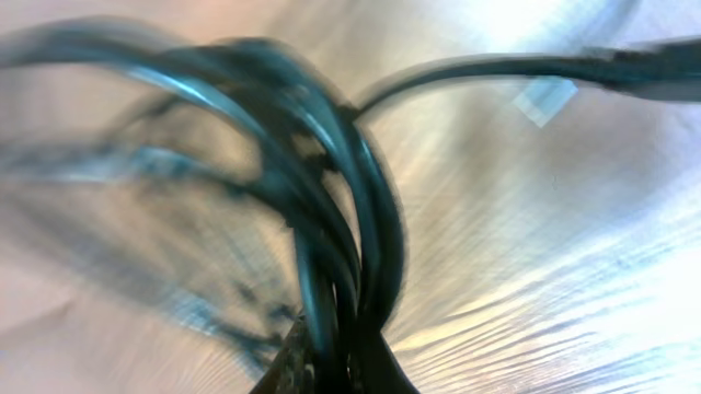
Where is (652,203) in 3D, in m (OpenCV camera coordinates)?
(0.156, 0.004, 0.180)

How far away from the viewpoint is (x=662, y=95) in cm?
16.6

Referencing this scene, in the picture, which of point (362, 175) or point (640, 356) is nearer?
point (362, 175)

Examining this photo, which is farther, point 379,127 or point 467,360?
point 467,360

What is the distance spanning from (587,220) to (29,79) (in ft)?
2.025

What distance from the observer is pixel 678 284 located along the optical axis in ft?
0.607

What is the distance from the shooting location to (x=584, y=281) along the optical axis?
207mm

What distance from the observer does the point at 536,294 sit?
22.3cm

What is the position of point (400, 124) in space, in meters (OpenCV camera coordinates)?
(0.035, -0.047, 0.235)

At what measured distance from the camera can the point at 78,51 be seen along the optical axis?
38.8cm

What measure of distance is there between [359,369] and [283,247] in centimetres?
27.2

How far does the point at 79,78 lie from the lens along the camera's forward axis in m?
0.402

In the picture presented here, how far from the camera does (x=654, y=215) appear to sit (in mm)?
181

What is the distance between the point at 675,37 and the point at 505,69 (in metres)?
0.070

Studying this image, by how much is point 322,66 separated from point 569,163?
16.7cm

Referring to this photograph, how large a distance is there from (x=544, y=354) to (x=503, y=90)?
6.79 inches

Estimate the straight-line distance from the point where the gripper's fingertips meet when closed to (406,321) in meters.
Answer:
0.201

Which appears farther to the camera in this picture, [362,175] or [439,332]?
[439,332]

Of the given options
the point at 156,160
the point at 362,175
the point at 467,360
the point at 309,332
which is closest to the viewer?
the point at 309,332

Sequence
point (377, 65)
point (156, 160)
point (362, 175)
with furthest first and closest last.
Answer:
1. point (156, 160)
2. point (377, 65)
3. point (362, 175)

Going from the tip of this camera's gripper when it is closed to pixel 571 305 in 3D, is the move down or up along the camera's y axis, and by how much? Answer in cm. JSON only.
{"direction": "down", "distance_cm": 3.3}

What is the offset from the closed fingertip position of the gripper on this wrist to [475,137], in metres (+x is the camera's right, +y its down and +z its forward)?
(0.078, -0.070, 0.118)

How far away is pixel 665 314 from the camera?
0.192 meters

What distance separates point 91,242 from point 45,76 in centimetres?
23.7

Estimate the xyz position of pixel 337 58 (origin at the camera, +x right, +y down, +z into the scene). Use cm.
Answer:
(-0.6, -9.4, 24.3)

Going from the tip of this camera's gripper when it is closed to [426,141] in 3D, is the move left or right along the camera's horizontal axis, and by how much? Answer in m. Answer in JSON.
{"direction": "right", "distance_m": 0.051}

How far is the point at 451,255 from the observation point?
9.60 inches
